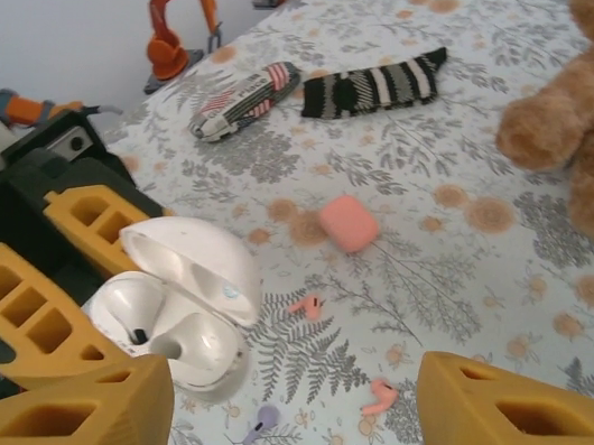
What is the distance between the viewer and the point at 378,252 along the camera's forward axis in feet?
1.40

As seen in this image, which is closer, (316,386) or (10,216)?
(10,216)

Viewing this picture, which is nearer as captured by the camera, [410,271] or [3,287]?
[3,287]

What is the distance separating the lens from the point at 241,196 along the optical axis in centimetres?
50.7

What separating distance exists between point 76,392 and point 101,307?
0.181ft

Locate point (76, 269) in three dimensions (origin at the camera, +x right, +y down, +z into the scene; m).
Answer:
(-0.093, 0.020, 0.185)

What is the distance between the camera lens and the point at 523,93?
0.49 meters

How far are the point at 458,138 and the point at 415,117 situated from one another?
0.194ft

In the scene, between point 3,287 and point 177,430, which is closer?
point 3,287

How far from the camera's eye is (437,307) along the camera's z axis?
0.38m

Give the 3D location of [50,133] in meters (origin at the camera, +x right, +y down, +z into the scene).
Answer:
(-0.098, -0.035, 0.174)

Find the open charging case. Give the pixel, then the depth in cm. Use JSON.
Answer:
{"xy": [174, 306], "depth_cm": 12.3}

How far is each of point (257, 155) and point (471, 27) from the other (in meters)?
0.33

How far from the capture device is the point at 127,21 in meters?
0.66

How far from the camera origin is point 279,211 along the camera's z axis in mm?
482

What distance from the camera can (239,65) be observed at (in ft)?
2.15

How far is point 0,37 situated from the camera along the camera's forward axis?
56.4 cm

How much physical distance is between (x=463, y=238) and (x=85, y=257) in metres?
0.34
